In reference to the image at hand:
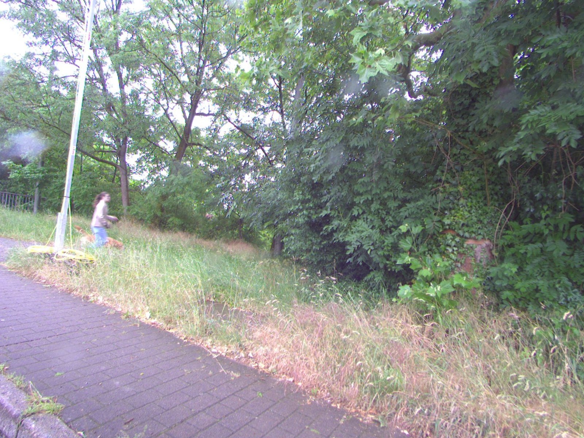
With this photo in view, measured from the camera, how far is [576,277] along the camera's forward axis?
11.6 ft

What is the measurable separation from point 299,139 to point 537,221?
3.12 meters

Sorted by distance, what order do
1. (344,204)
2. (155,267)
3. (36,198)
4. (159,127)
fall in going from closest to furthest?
(344,204) < (155,267) < (159,127) < (36,198)

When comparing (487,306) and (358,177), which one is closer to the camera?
(487,306)

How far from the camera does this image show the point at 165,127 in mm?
15009

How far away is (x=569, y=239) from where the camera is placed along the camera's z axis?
3.56 m

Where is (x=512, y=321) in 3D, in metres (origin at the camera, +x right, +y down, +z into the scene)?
(2.25, 1.01, 3.64)

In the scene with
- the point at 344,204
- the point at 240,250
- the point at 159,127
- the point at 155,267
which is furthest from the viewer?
the point at 159,127

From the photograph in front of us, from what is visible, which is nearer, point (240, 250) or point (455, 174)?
point (455, 174)

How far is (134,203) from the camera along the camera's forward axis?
16.4 m

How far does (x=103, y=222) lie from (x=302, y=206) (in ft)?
17.6

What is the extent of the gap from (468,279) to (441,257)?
0.58 m

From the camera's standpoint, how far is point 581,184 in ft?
12.3

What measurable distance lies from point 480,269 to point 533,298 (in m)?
0.56

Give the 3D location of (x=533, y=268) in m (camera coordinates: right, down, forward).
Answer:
(2.50, 0.49, 3.70)

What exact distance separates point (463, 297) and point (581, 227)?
1.27 metres

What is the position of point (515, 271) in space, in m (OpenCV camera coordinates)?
(2.27, 0.51, 3.64)

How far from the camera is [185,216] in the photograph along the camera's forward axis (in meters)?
16.3

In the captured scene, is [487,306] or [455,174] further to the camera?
[455,174]

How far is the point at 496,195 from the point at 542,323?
1399 millimetres

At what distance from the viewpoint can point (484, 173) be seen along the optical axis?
4123 millimetres

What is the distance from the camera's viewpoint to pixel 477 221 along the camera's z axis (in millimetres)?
4093

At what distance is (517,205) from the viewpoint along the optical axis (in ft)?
14.9
